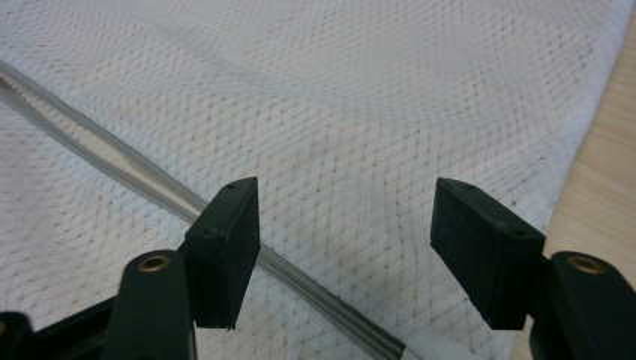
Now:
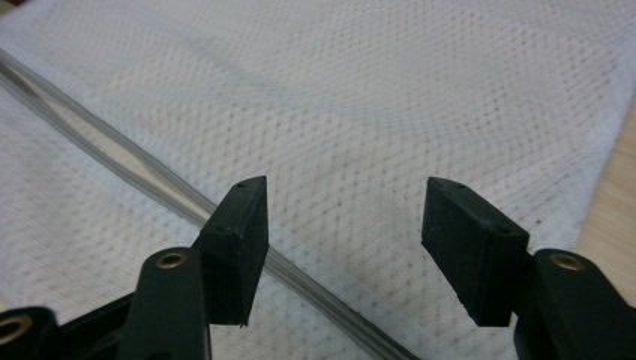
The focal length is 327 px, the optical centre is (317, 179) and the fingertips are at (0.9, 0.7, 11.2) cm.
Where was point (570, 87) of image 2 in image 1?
[548, 72]
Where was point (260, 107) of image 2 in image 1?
[239, 96]
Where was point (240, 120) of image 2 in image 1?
[220, 110]
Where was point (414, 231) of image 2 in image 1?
[392, 216]
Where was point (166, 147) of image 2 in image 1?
[145, 138]
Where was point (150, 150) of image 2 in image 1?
[130, 142]
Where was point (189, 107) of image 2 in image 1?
[168, 98]
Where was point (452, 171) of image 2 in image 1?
[431, 156]
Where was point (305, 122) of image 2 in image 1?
[284, 110]
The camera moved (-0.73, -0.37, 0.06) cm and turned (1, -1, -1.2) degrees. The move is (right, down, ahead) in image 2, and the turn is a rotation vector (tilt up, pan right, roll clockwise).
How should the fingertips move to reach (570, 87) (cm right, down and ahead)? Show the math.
Match in image 1: (548, 72)
Lens distortion: small, but the shift is too small to rely on once the turn is undone
Depth by eye ≈ 19.2 cm
Right of the camera = (x - centre x) × depth / focal length = (570 - 317) × 19.2 / 327 = 14.9 cm
Down from the camera = (y - centre y) × depth / focal length = (87 - 179) × 19.2 / 327 = -5.4 cm
From the fingertips = (right, down, depth) - fingertips = (14.9, -5.4, 19.2) - (0.9, 0.7, 11.2) = (14.0, -6.1, 8.0) cm
Would closing now pinch that exact spot? no
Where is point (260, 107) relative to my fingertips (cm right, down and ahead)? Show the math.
Match in image 1: (239, 96)
Lens distortion: small
Without the rotation = (239, 96) rotated by (-1, 1, 1.2) degrees = (247, 101)
Shift in x = 247 - 260 = -13 px
Pixels from centre = 247 - 317 = -70 px
Depth = (focal length × move right - pixels from centre × move ahead) / shift = (327 × (-0.73) - (-70) × 0.06) / (-13) = (-238.71 - (-4.2)) / (-13) = -234.51 / (-13) = 18.0 cm
Right of the camera = (x - centre x) × depth / focal length = (260 - 317) × 18.0 / 327 = -3.1 cm
Down from the camera = (y - centre y) × depth / focal length = (107 - 179) × 18.0 / 327 = -4.0 cm
From the fingertips = (right, down, depth) - fingertips = (-3.1, -4.0, 18.0) - (0.9, 0.7, 11.2) = (-4.0, -4.7, 6.8) cm
Would closing now pinch that exact spot? no
